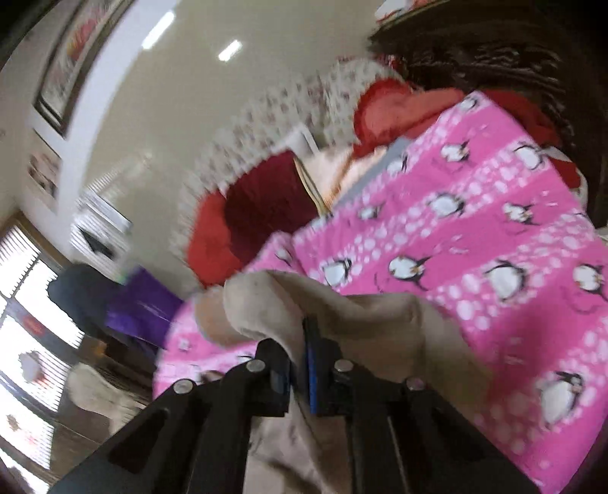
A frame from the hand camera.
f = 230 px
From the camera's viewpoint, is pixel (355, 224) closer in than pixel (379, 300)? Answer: No
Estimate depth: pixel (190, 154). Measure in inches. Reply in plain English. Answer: Roughly 37.7 inches.
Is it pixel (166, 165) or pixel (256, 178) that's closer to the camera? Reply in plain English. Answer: Pixel (256, 178), by the look of it.
